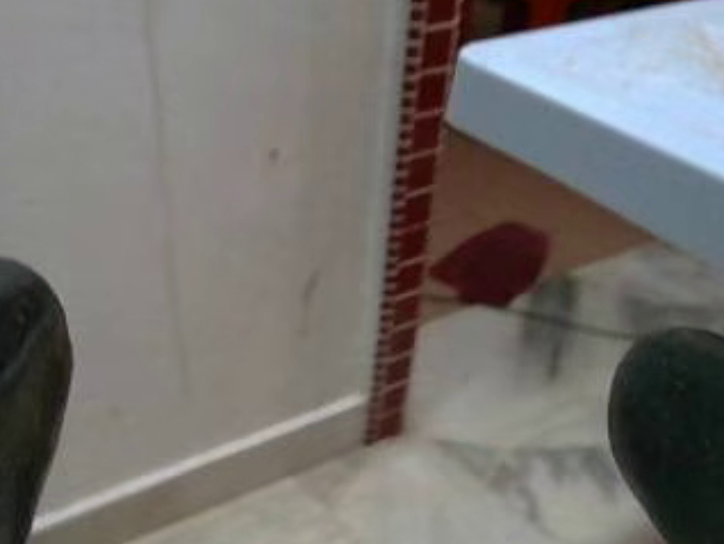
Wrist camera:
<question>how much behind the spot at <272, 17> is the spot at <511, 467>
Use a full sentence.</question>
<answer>Depth-wise, the spot at <511, 467> exceeds the spot at <272, 17> by 35.5 cm.</answer>
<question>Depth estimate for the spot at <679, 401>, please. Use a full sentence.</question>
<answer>The distance from the camera to the spot at <679, 401> is 9.6 cm.</answer>
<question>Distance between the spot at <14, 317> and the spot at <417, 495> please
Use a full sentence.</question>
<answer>The estimated distance from the spot at <417, 495> to the spot at <14, 317> is 114.1 cm.</answer>
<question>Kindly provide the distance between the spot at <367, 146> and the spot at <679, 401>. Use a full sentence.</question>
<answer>The 3D distance between the spot at <367, 146> and the spot at <679, 401> comes to 94.9 cm.</answer>
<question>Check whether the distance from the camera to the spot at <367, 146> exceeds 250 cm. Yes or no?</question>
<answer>No</answer>
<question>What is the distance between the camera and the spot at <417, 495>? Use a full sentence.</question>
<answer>The distance between the camera and the spot at <417, 495> comes out to 118.7 cm.</answer>
